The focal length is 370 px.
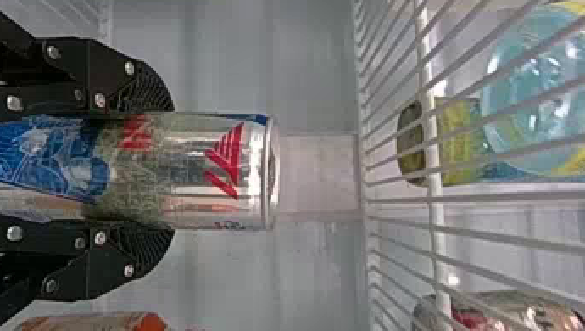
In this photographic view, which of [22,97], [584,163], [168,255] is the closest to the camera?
[22,97]

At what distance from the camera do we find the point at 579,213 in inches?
16.61

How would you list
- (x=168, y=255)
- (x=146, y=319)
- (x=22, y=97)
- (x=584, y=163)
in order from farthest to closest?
(x=168, y=255), (x=146, y=319), (x=584, y=163), (x=22, y=97)

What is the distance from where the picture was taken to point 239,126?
155 mm

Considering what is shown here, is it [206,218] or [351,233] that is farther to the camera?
[351,233]

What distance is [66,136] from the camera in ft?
0.509

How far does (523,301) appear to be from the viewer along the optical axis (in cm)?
23.9

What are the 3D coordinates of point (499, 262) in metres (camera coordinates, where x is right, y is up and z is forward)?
(0.234, -0.110, 0.415)

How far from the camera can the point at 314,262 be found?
40.1 cm

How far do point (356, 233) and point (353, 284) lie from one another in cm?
5.6

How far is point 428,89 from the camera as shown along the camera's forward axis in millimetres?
222

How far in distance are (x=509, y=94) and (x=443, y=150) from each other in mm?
74

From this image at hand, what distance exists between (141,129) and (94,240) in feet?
0.166

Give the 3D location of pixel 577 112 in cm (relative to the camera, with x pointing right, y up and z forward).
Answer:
(9.6, 1.8, 12.3)

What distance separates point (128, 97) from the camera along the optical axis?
0.496 feet

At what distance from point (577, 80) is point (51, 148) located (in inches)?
7.63

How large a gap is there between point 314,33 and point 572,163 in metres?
0.331

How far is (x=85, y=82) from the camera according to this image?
12.6 cm

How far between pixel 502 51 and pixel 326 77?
0.273 metres

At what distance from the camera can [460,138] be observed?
0.208m

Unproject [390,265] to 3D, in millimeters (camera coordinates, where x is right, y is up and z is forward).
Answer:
(99, -101, 370)

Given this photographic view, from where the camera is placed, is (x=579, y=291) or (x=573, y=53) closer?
(x=573, y=53)
